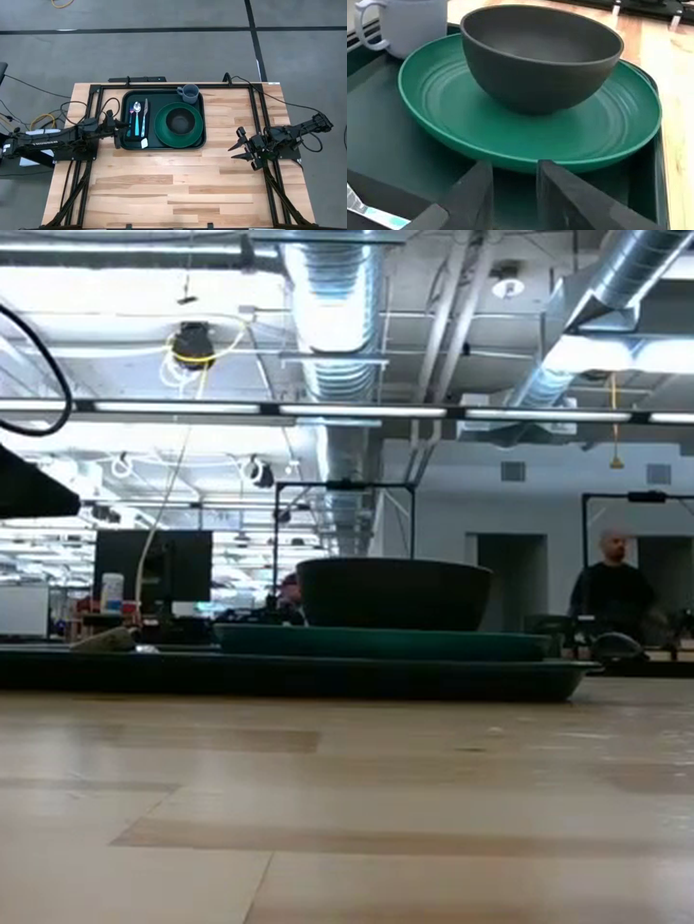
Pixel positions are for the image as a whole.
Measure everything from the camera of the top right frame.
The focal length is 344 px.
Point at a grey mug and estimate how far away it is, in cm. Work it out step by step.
Location: (408, 12)
Edge pixels: (355, 14), (446, 18)
Apparent span = sqrt((446 - 355)**2 + (18 - 14)**2) = 91 px
Actual span ~ 10.8 cm
Depth = focal length * actual span / apparent span = 344 * 10.8 / 91 = 40.8 cm
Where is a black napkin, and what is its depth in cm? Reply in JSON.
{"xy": [391, 191], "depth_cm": 25.7}
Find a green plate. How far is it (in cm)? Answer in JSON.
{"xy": [611, 129], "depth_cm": 33.2}
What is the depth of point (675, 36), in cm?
58.5
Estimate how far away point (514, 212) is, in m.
0.255
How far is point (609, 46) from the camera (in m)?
0.330
